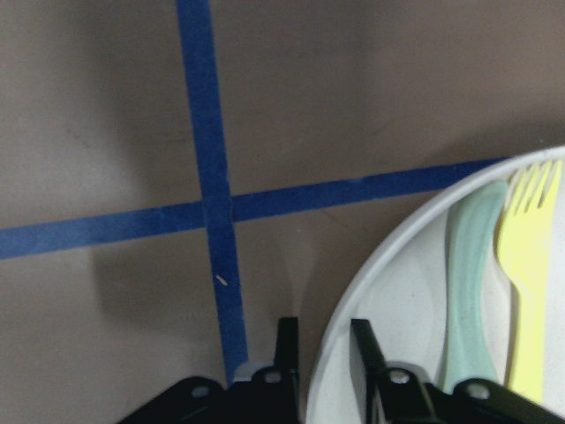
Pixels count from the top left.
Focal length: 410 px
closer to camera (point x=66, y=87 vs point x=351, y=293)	Point x=66, y=87
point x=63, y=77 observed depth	5.1 inches
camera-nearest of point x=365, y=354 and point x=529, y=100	Point x=365, y=354
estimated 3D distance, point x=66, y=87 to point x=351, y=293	5.2 inches
